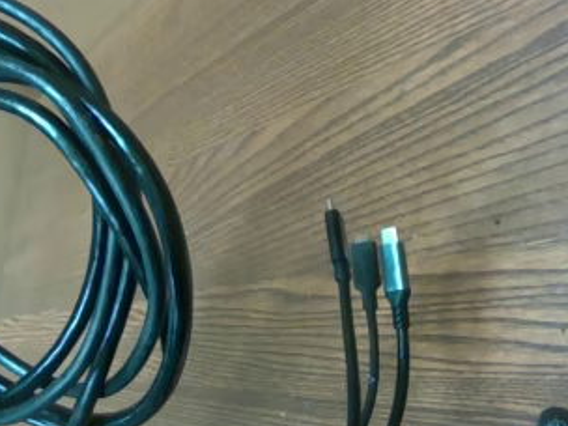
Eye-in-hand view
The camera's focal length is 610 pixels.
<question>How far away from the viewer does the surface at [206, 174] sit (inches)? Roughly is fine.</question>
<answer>20 inches</answer>
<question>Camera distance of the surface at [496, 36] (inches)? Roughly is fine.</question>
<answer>12 inches</answer>
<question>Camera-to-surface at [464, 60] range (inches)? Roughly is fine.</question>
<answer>13 inches</answer>
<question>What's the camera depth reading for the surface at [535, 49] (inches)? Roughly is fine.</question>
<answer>12 inches</answer>
